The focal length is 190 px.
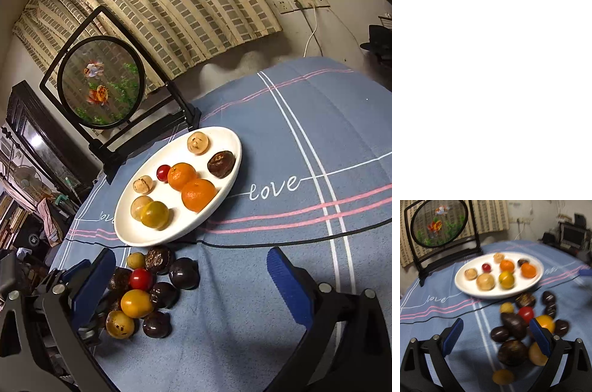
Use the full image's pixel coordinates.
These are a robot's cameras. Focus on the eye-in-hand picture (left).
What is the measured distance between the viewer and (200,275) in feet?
0.61

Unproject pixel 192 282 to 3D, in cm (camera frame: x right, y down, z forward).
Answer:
(-0.3, 9.0, 17.9)

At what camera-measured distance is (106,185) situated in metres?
0.58

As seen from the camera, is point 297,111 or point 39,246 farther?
point 39,246

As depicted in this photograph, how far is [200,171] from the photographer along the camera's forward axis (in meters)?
0.31

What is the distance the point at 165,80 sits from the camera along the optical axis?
39.7 cm

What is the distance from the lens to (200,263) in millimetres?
192

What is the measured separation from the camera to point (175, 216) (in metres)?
0.27

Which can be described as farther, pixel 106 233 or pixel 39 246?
pixel 39 246

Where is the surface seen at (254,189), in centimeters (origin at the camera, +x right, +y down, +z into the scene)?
(7.3, -0.9, 22.3)

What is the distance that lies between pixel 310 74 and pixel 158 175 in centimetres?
41.3

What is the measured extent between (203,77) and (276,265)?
1.11 meters

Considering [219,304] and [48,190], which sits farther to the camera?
[48,190]

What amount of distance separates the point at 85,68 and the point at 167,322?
0.60m

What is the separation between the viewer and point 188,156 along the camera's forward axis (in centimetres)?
36.5

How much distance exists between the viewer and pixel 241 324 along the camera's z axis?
0.13 m

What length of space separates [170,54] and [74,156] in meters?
1.25
